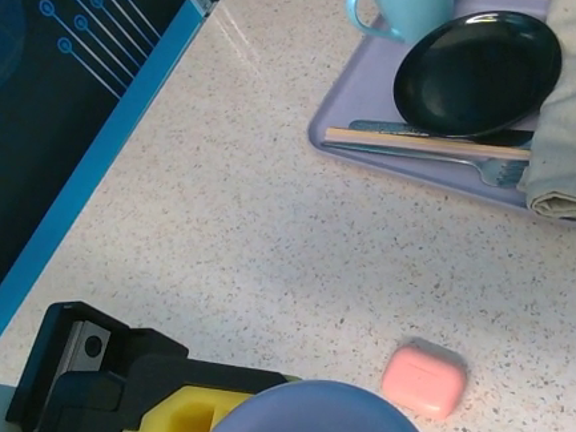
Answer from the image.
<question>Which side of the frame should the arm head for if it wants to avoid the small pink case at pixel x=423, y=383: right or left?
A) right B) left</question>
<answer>B</answer>
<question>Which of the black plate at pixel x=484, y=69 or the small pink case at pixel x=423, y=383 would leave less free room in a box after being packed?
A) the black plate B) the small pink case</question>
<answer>A</answer>
